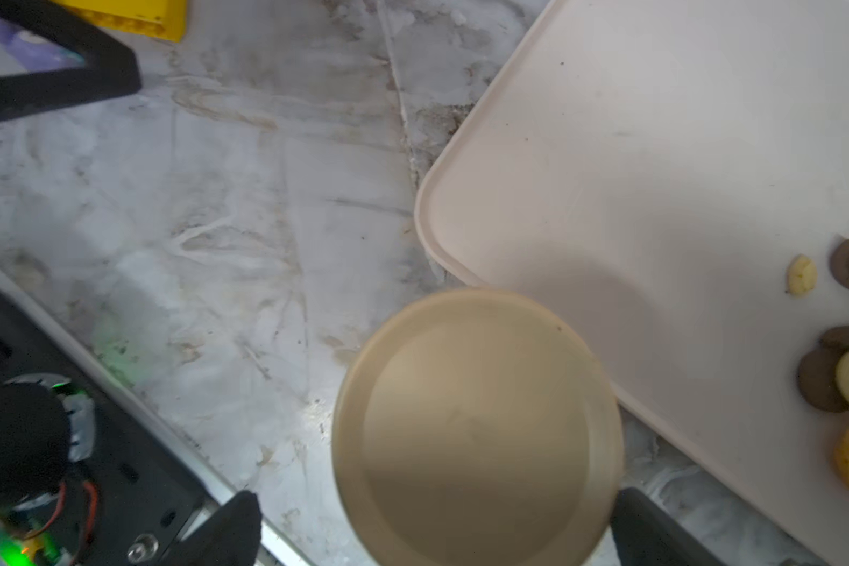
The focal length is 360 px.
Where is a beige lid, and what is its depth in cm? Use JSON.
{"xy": [476, 436], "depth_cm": 9.9}
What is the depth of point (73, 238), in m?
0.239
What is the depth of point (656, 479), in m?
0.197
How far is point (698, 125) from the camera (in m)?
0.211
